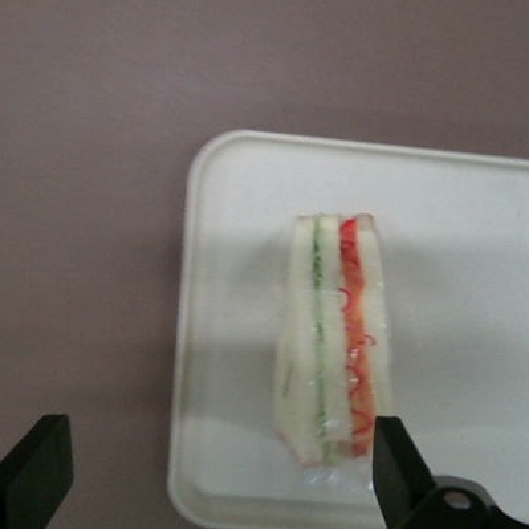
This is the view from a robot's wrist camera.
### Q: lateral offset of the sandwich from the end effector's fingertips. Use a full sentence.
The TCP must translate sideways to align with the sandwich, by 5.0 cm right.

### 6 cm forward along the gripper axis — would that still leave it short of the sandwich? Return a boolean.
True

